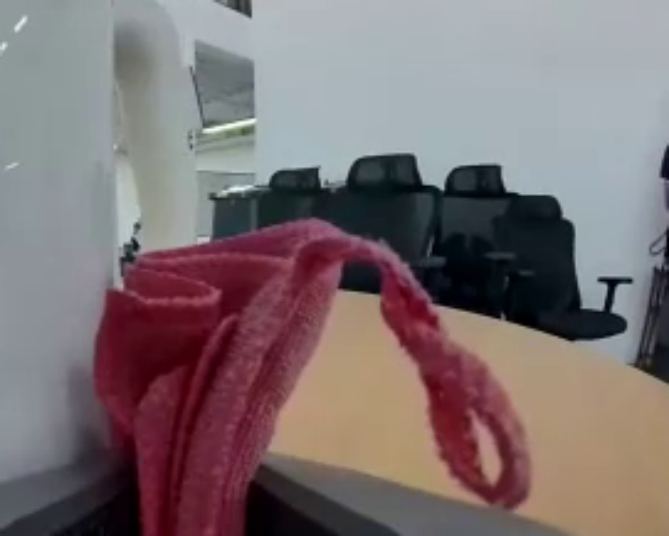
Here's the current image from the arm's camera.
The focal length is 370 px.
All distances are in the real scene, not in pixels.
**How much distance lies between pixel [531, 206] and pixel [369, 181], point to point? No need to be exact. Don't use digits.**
One hundred ten centimetres.

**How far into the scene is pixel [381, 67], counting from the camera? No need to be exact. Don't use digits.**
Two hundred eighty-six centimetres.

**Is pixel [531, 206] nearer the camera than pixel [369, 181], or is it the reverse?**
Pixel [369, 181].

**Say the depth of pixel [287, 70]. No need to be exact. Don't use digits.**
Three hundred twenty-two centimetres.

